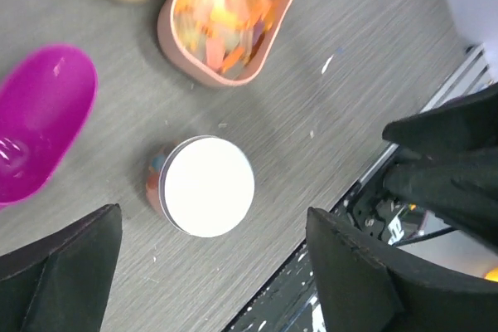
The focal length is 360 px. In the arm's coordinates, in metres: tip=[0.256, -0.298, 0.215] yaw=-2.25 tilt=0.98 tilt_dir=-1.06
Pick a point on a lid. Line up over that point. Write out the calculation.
Lid: at (207, 189)
Going straight down, the gripper lands at: (110, 190)
Error right in the image: about 0.062 m
Error up in the image: about 0.003 m
Image right, in the arm's axes = (cos(yaw), sin(yaw)) = (cos(-2.25), sin(-2.25)) = (-0.628, -0.778)
Image up, in the arm's axes = (-sin(yaw), cos(yaw)) = (0.778, -0.628)
Move = error right * image right + error up * image up = 0.062 * (-0.628, -0.778) + 0.003 * (0.778, -0.628) = (-0.037, -0.050) m
Target = tip + move = (0.256, -0.298) + (-0.037, -0.050) = (0.219, -0.348) m
Length of the move = sqrt((-0.037)^2 + (-0.050)^2) = 0.062 m
Already lined up (within 0.02 m)? 0.062 >= 0.02, so no
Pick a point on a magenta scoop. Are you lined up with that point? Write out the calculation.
Magenta scoop: at (26, 127)
Going straight down, the gripper lands at: (110, 190)
Error right in the image: about -0.067 m
Error up in the image: about 0.050 m
Image right, in the arm's axes = (cos(yaw), sin(yaw)) = (cos(-2.25), sin(-2.25)) = (-0.628, -0.778)
Image up, in the arm's axes = (-sin(yaw), cos(yaw)) = (0.778, -0.628)
Move = error right * image right + error up * image up = -0.067 * (-0.628, -0.778) + 0.050 * (0.778, -0.628) = (0.081, 0.021) m
Target = tip + move = (0.256, -0.298) + (0.081, 0.021) = (0.337, -0.277) m
Length of the move = sqrt(0.081^2 + 0.021^2) = 0.084 m
Lined up (within 0.02 m)? 0.084 >= 0.02, so no
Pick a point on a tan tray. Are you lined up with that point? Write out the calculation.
Tan tray: at (176, 52)
Going straight down, the gripper lands at: (110, 190)
Error right in the image: about 0.048 m
Error up in the image: about 0.119 m
Image right, in the arm's axes = (cos(yaw), sin(yaw)) = (cos(-2.25), sin(-2.25)) = (-0.628, -0.778)
Image up, in the arm's axes = (-sin(yaw), cos(yaw)) = (0.778, -0.628)
Move = error right * image right + error up * image up = 0.048 * (-0.628, -0.778) + 0.119 * (0.778, -0.628) = (0.062, -0.112) m
Target = tip + move = (0.256, -0.298) + (0.062, -0.112) = (0.318, -0.410) m
Length of the move = sqrt(0.062^2 + (-0.112)^2) = 0.128 m
Lined up (within 0.02 m)? 0.128 >= 0.02, so no
